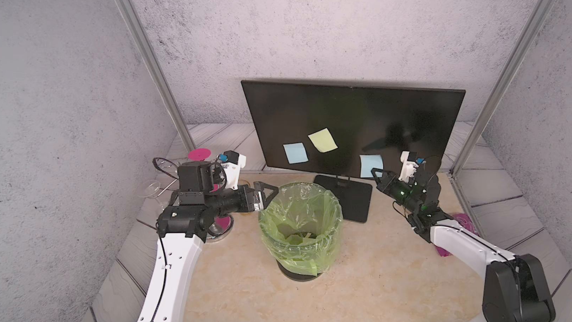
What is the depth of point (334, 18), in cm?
80.7
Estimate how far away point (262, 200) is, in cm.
61.2
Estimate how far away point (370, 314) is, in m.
0.833
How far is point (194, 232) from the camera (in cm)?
46.4
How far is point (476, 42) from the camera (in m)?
0.854
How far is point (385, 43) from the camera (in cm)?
85.7
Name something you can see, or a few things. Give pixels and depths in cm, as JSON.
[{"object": "mesh bin green bag", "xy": [300, 222], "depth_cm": 89.2}]
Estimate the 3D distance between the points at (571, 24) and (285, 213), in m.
0.927
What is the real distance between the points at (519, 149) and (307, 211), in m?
0.733
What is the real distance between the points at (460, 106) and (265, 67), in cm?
62.7
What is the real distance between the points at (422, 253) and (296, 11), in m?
0.897
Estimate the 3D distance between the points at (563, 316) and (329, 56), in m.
1.030
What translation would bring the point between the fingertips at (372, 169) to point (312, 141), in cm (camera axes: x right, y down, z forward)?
-19.2, -9.8, 4.5
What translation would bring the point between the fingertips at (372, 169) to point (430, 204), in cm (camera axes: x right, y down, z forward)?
11.0, 10.4, -16.6
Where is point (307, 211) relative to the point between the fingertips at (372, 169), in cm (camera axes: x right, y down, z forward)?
-20.7, 13.6, 3.3
